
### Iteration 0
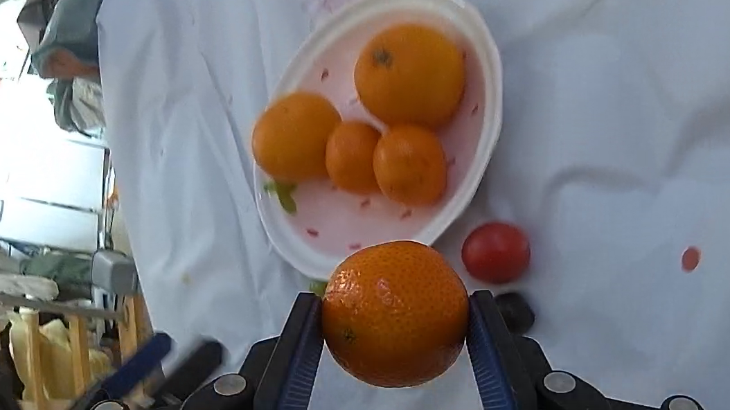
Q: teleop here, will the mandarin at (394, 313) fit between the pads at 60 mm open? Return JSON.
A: {"value": true}

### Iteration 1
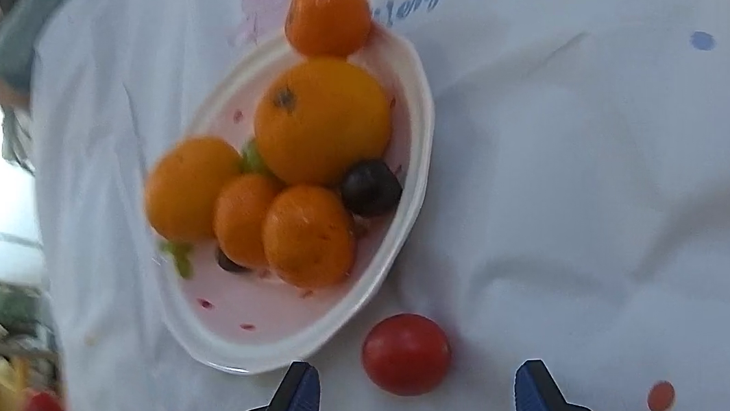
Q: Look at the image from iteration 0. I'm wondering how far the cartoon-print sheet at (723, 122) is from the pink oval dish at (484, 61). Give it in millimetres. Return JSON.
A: {"value_mm": 129}
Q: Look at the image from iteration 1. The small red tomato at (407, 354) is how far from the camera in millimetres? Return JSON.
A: {"value_mm": 146}
